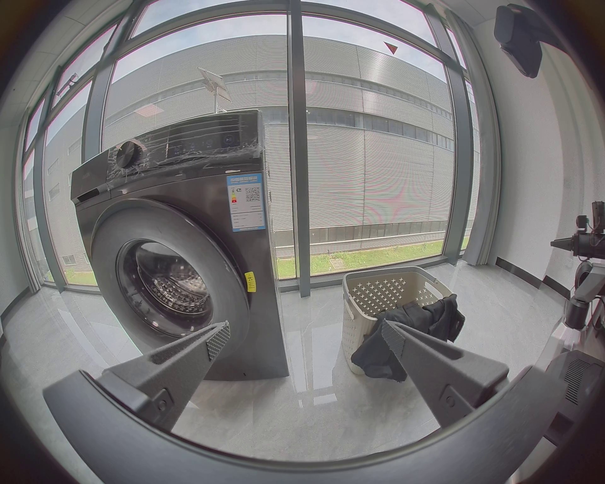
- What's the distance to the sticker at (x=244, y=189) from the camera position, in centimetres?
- approximately 29.0 cm
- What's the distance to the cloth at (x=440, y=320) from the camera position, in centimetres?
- approximately 37.8 cm
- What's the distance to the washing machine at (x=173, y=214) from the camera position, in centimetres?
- approximately 24.2 cm
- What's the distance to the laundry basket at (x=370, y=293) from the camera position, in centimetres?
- approximately 65.2 cm
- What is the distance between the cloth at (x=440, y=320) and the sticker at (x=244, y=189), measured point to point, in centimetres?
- approximately 63.7 cm
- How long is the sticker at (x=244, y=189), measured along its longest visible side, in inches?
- approximately 4.2 in
